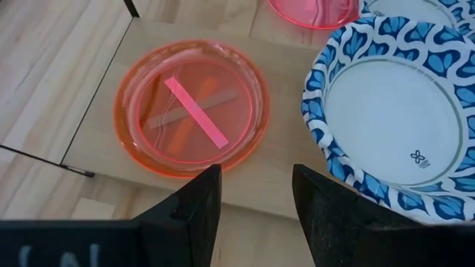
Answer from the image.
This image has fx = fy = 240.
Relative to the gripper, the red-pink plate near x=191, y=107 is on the left.
